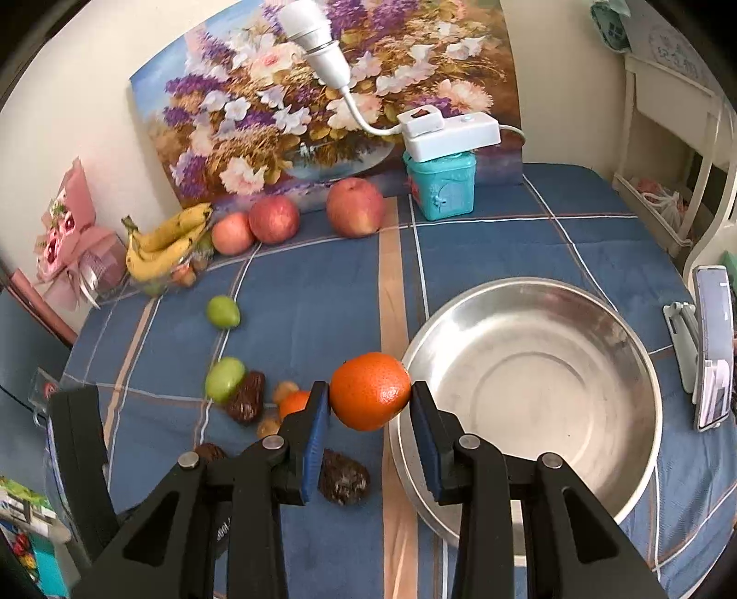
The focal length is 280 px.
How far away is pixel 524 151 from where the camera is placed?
39.1 centimetres

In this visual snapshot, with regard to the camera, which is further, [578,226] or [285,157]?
[285,157]

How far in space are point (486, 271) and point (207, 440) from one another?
1.132 feet

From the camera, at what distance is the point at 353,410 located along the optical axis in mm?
107

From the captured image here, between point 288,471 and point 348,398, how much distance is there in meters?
0.04

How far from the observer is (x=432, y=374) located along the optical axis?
225 millimetres

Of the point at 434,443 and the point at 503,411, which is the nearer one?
the point at 434,443

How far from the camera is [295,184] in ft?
1.31

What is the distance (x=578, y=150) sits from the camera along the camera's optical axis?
1.165 feet

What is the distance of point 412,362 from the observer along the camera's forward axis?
214mm

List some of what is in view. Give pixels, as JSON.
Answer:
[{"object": "stand", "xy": [684, 358]}, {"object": "white lamp", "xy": [329, 63]}, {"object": "glass dish", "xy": [201, 260]}]

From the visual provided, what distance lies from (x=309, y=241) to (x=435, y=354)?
0.25 metres

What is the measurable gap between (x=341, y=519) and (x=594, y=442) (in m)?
0.22

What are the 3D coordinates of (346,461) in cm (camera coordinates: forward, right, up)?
(18.6, -1.5, -10.5)

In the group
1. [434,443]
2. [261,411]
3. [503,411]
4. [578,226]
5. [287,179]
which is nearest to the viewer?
[434,443]

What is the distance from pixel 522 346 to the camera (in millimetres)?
227

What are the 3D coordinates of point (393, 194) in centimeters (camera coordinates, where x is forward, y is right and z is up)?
(40.8, 4.0, 18.9)

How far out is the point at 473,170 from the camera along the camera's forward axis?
0.30 meters
